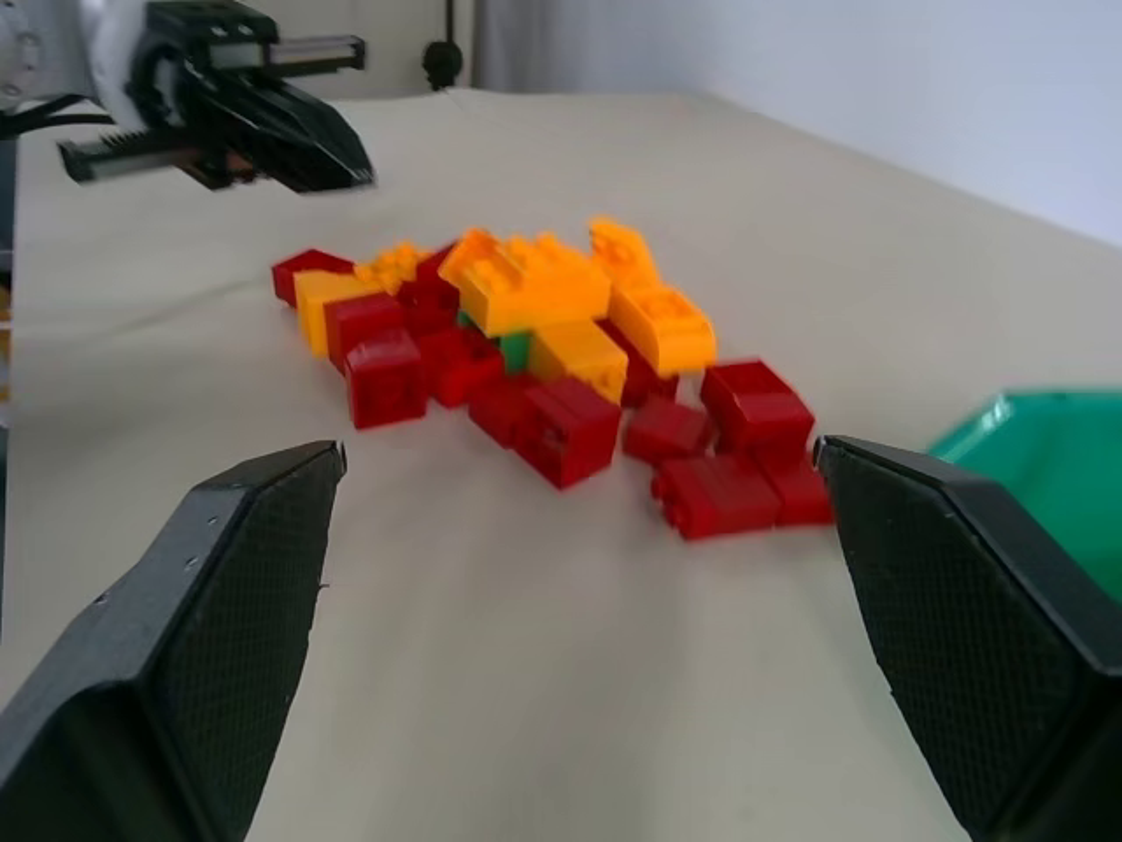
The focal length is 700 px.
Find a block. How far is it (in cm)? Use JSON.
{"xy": [710, 495], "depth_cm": 25.9}
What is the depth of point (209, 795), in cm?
6.3
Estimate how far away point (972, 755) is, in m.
0.068
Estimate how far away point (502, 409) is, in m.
0.285
